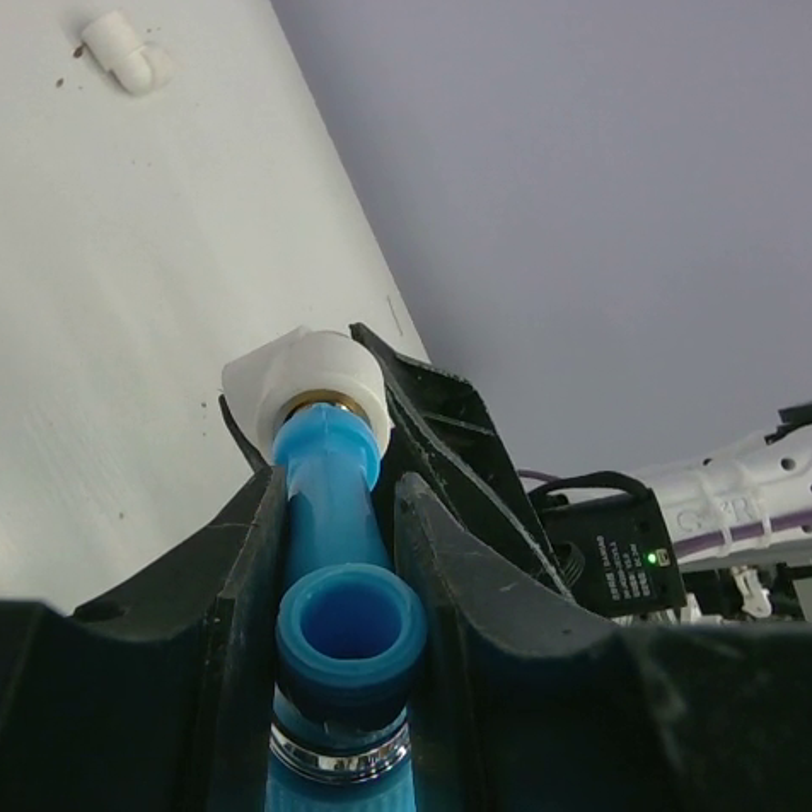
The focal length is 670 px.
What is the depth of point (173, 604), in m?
0.08
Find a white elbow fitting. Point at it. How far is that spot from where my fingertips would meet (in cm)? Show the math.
Where the fingertips would meet: at (338, 489), depth: about 14.9 cm
White elbow fitting: at (142, 69), depth: about 50.4 cm
Ahead = object depth - fingertip depth = 50.4 - 14.9 = 35.5 cm
Right of the fingertips: about -14.7 cm
Down from the fingertips: about -27.4 cm
Total distance = sqrt(ahead^2 + right^2 + down^2) = sqrt(35.5^2 + (-14.7)^2 + (-27.4)^2) = 47.2 cm
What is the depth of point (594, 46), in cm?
66.6
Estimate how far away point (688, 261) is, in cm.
70.7
